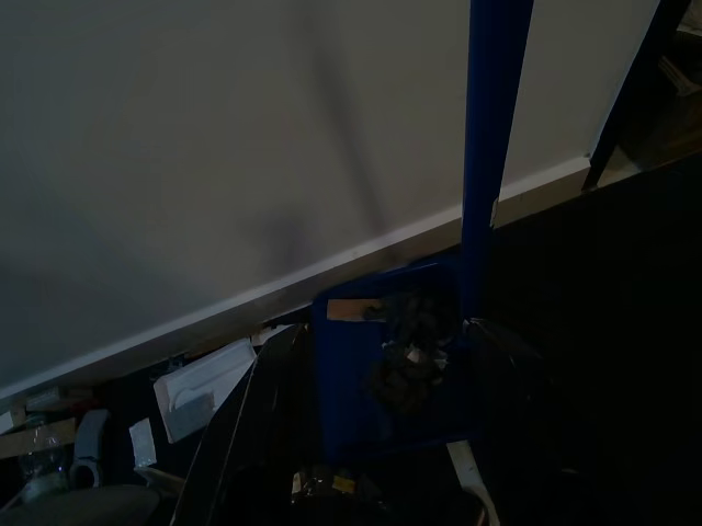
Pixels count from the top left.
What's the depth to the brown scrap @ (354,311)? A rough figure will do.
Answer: 65 cm
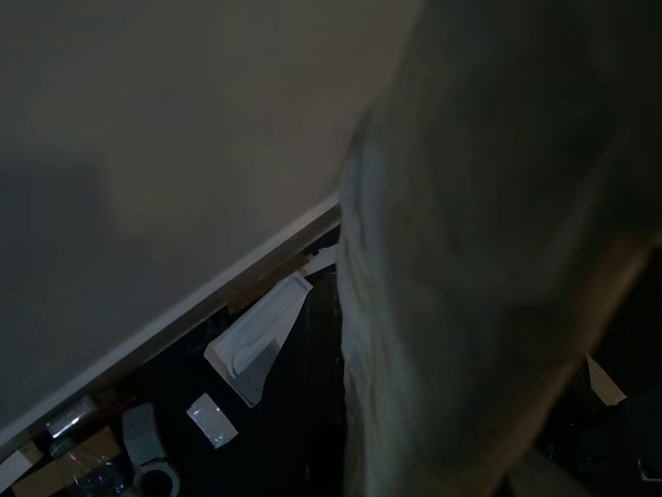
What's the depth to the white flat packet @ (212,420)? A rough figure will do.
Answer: 60 cm
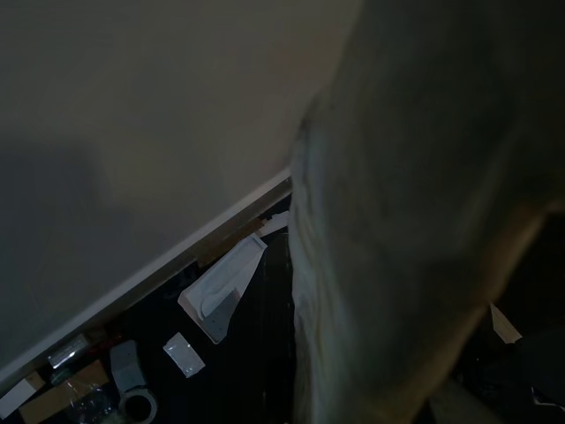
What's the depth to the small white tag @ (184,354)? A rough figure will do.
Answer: 59 cm
